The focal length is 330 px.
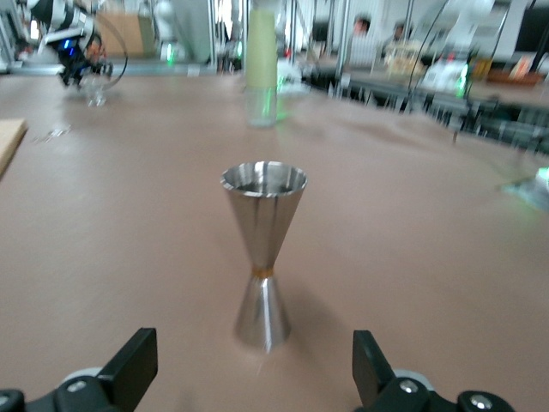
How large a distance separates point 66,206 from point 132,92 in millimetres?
932

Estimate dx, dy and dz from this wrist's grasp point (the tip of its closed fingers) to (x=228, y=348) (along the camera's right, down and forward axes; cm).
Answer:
(-2.2, 2.9, 5.3)

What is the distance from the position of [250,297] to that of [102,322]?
107 mm

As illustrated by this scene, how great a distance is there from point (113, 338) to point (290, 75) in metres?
1.14

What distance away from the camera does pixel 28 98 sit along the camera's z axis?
1.02m

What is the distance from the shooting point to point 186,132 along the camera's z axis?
70.4cm

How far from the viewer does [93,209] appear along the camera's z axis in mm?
384

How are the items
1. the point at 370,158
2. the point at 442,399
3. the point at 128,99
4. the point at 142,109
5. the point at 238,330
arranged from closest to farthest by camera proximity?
the point at 442,399
the point at 238,330
the point at 370,158
the point at 142,109
the point at 128,99

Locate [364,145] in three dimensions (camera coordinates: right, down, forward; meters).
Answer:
(0.170, -0.126, 0.652)

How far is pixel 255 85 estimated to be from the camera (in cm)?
72.0

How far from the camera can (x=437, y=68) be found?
164.6 cm

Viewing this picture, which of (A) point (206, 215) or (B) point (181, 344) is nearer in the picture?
(B) point (181, 344)

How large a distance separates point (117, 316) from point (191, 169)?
0.30 meters

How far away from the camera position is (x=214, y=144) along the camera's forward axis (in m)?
0.63

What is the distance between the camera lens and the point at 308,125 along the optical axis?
78.9cm

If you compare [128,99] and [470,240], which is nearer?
[470,240]

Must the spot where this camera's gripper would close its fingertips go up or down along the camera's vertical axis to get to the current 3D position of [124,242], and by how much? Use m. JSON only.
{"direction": "up", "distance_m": 0.030}

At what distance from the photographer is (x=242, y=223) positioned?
0.20m

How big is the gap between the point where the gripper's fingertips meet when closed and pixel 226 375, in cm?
5.6

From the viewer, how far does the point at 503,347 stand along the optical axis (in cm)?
22.4

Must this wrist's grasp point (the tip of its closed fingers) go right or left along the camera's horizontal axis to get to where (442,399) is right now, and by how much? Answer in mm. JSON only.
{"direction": "right", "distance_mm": 63}

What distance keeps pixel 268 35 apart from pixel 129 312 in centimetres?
61.9

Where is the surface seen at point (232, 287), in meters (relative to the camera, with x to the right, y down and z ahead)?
(-0.036, 0.064, 0.271)

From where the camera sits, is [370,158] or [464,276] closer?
[464,276]

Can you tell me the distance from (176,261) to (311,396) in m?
0.17

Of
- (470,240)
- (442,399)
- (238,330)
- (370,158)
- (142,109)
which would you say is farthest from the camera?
(142,109)

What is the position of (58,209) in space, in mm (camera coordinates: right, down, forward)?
(-254, -1, 383)
